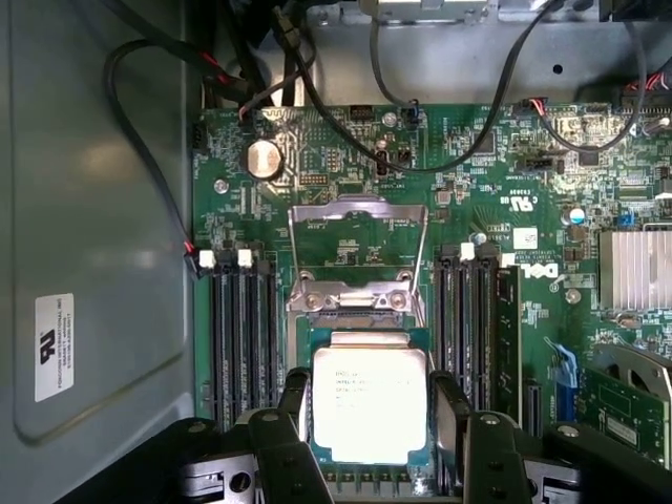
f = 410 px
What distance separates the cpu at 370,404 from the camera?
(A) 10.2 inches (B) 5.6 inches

B

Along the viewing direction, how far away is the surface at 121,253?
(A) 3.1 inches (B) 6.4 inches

B

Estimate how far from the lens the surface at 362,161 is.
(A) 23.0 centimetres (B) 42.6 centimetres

A

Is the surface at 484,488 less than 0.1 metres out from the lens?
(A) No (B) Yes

B

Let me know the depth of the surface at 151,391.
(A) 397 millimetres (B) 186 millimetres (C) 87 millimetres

B

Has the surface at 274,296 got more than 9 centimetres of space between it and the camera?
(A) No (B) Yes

B

